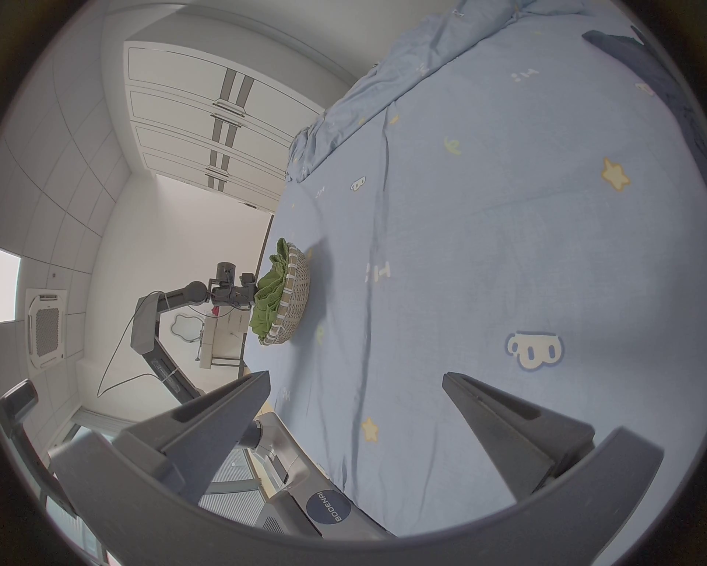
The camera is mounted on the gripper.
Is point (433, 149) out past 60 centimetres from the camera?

No

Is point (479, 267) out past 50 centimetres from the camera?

No

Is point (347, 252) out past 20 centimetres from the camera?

Yes

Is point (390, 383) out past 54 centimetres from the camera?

No

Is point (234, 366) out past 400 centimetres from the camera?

No

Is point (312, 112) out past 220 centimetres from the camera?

No

